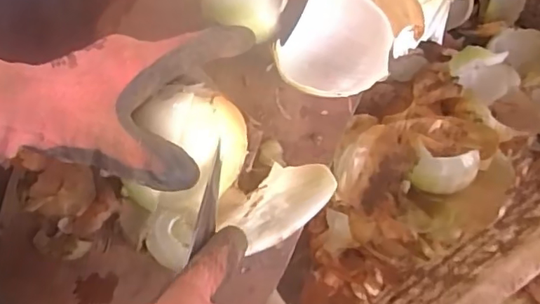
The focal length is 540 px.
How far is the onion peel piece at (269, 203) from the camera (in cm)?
37.5
